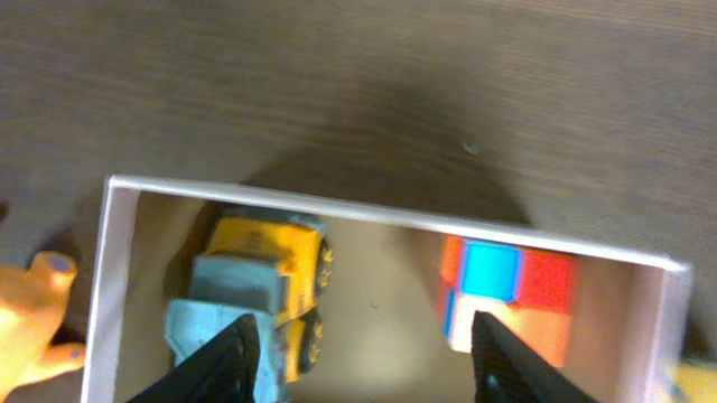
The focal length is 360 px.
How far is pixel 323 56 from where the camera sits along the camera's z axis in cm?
22.2

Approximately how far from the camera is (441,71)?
21.4 cm

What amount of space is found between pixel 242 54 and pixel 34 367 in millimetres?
230

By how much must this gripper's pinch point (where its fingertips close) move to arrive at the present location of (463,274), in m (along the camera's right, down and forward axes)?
(0.049, -0.001, 0.070)

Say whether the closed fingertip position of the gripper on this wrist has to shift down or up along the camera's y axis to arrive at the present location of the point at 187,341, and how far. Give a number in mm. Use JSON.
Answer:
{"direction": "down", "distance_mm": 23}

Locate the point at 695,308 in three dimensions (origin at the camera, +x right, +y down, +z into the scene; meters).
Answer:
(0.192, 0.061, 0.203)

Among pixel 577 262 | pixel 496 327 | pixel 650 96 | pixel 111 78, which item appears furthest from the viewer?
pixel 111 78

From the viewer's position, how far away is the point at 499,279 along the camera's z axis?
0.162m

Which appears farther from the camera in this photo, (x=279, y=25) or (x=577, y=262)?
(x=279, y=25)

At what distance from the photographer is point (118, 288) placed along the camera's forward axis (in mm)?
133

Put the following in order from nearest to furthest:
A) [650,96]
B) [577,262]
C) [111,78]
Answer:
1. [577,262]
2. [650,96]
3. [111,78]

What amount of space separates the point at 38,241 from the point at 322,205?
9.08 inches

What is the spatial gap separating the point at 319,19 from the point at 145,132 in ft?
0.435

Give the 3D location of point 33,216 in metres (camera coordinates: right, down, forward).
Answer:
(-0.215, 0.011, 0.240)

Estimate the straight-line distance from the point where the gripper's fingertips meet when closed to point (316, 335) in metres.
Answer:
0.123

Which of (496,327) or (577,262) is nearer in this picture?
(496,327)

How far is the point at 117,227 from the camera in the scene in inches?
5.07

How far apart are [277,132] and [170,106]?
0.237 feet

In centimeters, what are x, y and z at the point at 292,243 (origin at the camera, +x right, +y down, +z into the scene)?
(-3.0, 2.1, 17.3)

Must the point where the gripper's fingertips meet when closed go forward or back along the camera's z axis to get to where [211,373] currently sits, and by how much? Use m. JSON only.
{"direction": "back", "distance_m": 0.029}

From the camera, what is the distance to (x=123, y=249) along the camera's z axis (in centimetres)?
13.1

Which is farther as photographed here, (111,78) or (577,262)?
(111,78)

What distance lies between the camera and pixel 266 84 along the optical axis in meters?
0.225

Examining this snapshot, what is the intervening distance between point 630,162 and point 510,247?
0.107 metres

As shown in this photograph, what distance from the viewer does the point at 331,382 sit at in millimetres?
221

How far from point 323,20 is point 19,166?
22.3 cm

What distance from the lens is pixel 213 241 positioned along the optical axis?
175 millimetres
